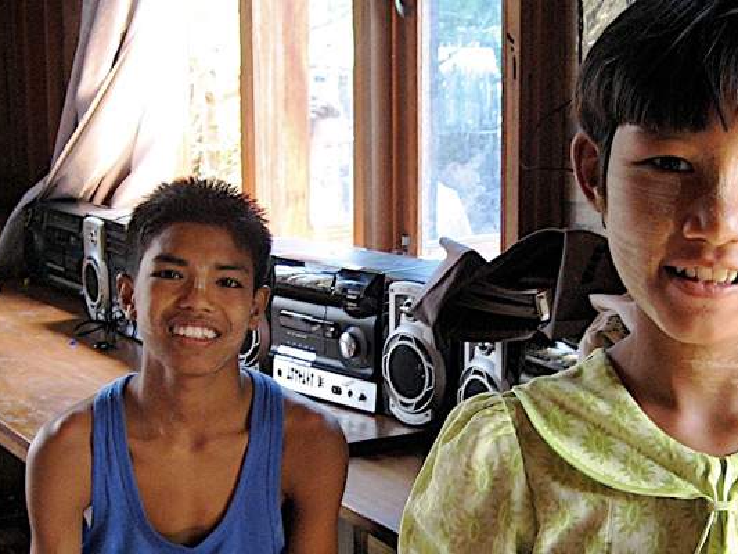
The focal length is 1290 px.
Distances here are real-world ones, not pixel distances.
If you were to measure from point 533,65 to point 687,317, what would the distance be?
1329 mm

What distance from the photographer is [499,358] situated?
169 centimetres

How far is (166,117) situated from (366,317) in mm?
1304

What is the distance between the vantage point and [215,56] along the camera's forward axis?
10.3 ft

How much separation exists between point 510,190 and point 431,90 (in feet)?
1.97

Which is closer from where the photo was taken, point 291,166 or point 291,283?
point 291,283

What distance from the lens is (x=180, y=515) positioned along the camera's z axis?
1550 millimetres

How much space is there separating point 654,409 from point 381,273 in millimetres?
1126

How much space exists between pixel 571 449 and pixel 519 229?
128cm

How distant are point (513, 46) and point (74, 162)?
1.43m

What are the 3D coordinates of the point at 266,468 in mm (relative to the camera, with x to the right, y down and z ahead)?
(-123, 230, 1557)

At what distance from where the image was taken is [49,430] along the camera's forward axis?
156cm

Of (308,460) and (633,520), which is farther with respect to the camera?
(308,460)

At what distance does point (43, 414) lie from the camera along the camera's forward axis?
2.02 metres

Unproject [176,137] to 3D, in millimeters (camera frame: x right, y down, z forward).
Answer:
(-457, -332, 3103)

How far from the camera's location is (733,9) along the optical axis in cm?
75

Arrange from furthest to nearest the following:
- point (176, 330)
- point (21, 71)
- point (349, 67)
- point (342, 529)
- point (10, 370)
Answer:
point (21, 71) → point (349, 67) → point (10, 370) → point (342, 529) → point (176, 330)

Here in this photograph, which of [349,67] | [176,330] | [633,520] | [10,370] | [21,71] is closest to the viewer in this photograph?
[633,520]

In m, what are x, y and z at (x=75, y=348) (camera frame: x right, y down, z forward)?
(-0.56, 0.14, 2.51)

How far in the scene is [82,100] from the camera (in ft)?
10.3

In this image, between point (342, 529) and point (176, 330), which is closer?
point (176, 330)

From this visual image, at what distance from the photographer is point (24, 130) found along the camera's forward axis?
3.48 metres

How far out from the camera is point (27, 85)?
11.4ft
